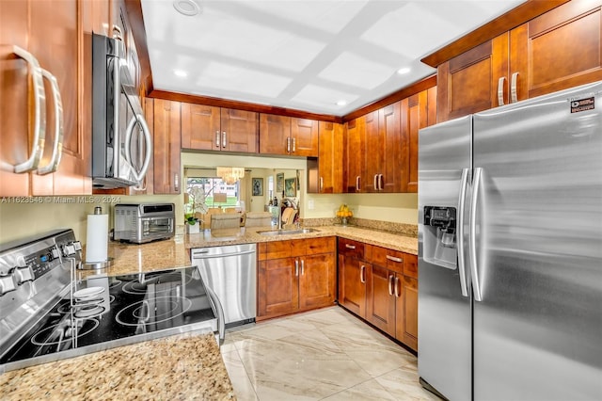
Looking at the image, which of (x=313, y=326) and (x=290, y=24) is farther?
(x=313, y=326)

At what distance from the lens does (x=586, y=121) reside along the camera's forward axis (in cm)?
117

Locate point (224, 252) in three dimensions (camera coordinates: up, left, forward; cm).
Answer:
(-51, 75, 279)

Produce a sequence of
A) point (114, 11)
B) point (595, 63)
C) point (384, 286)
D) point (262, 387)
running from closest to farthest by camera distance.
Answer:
point (114, 11) < point (595, 63) < point (262, 387) < point (384, 286)

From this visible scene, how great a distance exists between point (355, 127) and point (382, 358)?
2.49 meters

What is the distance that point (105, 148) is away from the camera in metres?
0.75

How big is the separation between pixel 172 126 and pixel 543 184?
9.62ft

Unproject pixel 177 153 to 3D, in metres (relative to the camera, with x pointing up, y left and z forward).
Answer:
(0.47, 1.26, 2.89)

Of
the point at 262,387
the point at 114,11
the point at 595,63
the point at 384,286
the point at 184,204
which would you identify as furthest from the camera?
the point at 184,204

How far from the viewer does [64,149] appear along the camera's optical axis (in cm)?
56

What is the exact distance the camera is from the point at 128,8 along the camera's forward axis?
1435 mm

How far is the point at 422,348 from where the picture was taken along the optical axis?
76.6 inches

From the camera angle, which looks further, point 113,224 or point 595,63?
point 113,224

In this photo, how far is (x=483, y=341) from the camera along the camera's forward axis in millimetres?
1535

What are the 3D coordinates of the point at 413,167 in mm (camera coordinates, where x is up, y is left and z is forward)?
(315, -1059, 2680)

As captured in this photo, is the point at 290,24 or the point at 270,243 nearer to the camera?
the point at 290,24

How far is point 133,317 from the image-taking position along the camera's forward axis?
1.04 meters

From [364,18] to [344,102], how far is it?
148 centimetres

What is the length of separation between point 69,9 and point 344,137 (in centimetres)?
330

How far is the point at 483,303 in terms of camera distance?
1.52 meters

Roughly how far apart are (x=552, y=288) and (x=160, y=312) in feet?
5.46

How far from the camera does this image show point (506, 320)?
56.2 inches

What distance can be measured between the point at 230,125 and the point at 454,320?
105 inches
